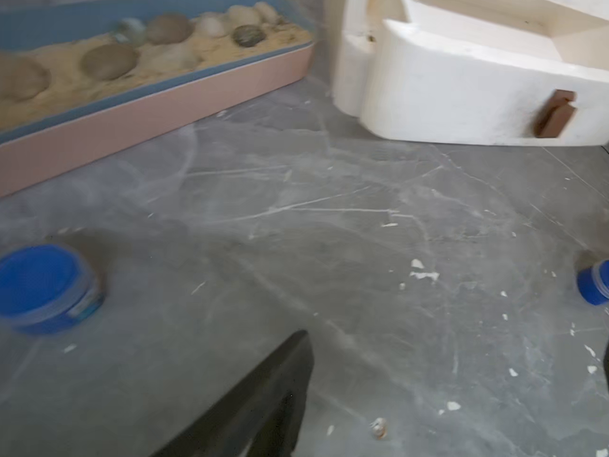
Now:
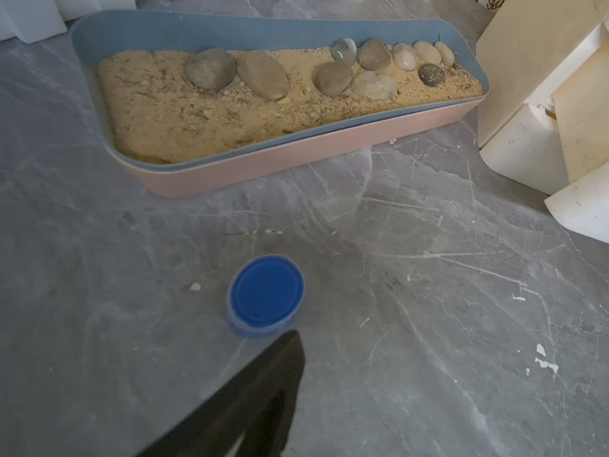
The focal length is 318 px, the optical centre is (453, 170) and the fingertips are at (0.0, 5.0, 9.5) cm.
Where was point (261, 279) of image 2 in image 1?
[19, 270]
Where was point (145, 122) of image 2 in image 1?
out of view
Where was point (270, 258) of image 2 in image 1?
[33, 248]
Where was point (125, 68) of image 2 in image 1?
out of view
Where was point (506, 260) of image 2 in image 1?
[372, 194]
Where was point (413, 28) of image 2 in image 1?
out of view
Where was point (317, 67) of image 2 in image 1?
[85, 54]
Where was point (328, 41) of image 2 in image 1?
[104, 27]
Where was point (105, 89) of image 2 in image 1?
out of view
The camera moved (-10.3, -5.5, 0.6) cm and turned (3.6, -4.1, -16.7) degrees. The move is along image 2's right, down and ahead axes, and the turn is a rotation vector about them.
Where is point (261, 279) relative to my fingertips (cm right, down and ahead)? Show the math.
Match in image 1: (19, 270)
Lens distortion: small
Corrected for the turn = (19, 270) rotated by (-3.6, 4.1, 16.7) degrees = (63, 165)
Shift in x = 63 - 261 = -198 px
Pixels from centre = 63 - 453 = -390 px
Depth = (focal length * move right - pixels from centre * move ahead) / shift = (318 * (-10.3) - (-390) * 0.6) / (-198) = (-3275.4 - (-234)) / (-198) = -3041.4 / (-198) = 15.4 cm
Right of the camera ~ -9.3 cm
Down from the camera ~ 5.0 cm
From the fingertips = (right, down, depth) - fingertips = (-9.3, 5.0, 15.4) - (0.0, 5.0, 9.5) = (-9.3, 0.0, 5.9) cm
Between the fingers? no
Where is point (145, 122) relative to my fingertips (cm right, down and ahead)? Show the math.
Match in image 1: out of view, so can't triangulate
Depth ~ 15.8 cm
Right of the camera ~ -15.4 cm
Down from the camera ~ -2.2 cm
From the fingertips = (right, down, depth) - fingertips = (-15.4, -2.2, 15.8) - (0.0, 5.0, 9.5) = (-15.4, -7.2, 6.3) cm
Between the fingers? no
